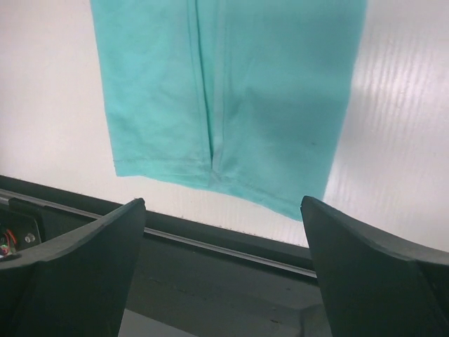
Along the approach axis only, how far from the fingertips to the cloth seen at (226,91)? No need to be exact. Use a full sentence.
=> Moving straight along its axis, the tool tip reaches the level of the cloth after 13cm.
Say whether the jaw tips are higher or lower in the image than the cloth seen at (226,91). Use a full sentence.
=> In the image, the jaw tips appear lower than the cloth seen at (226,91).
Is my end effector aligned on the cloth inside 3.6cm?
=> Yes
